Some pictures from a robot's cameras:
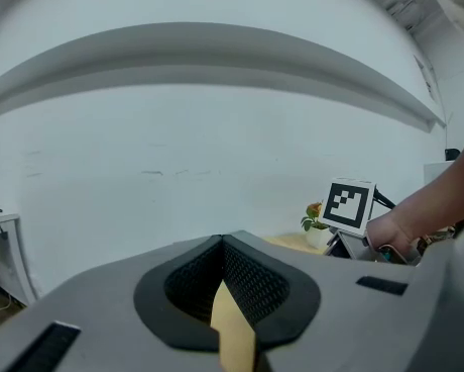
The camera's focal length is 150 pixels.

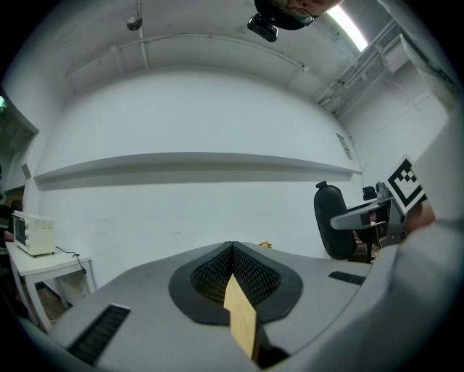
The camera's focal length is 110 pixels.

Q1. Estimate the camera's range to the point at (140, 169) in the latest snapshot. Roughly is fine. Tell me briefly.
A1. Depth: 693mm.

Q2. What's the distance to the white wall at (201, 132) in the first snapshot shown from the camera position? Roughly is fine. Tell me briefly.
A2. Around 508mm.

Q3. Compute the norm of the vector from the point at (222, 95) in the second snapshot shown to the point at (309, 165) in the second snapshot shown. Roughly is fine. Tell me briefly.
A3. 1167mm or so.

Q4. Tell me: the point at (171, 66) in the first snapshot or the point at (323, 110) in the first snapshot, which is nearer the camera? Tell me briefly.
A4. Should be the point at (171, 66) in the first snapshot.

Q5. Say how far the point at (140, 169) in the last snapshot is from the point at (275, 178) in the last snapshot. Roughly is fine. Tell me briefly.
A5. 1142mm or so.

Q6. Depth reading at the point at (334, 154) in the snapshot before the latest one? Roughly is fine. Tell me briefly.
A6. 625mm.

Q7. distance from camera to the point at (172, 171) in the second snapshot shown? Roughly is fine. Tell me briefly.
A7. It's 755mm away.

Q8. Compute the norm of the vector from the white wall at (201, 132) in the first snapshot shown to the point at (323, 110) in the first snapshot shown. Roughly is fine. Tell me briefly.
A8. My estimate is 565mm.

